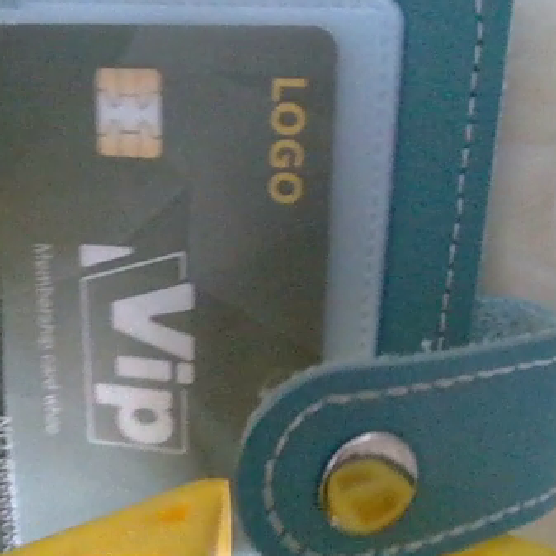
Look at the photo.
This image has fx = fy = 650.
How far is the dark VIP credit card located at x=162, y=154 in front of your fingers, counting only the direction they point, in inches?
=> About 0.5 inches.
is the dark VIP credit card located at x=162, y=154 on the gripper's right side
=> No.
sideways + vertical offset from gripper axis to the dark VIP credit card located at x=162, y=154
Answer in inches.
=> Left: 0.6 inches / up: 1.9 inches.
